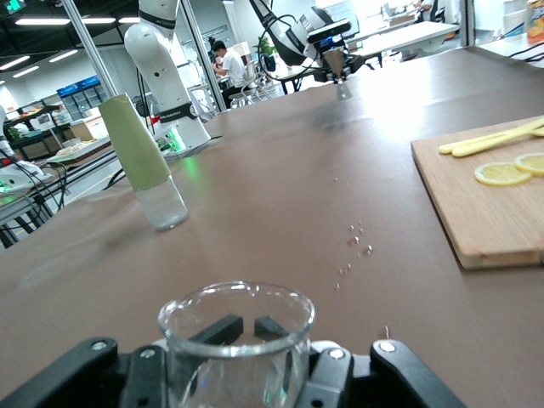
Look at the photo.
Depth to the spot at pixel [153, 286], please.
Roughly 43.7 cm.

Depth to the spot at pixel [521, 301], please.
Roughly 25.9 cm.

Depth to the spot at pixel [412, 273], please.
Roughly 32.1 cm.

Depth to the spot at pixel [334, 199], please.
Roughly 50.9 cm.

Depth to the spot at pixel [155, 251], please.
Roughly 52.8 cm.

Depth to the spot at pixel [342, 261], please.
Roughly 37.0 cm.

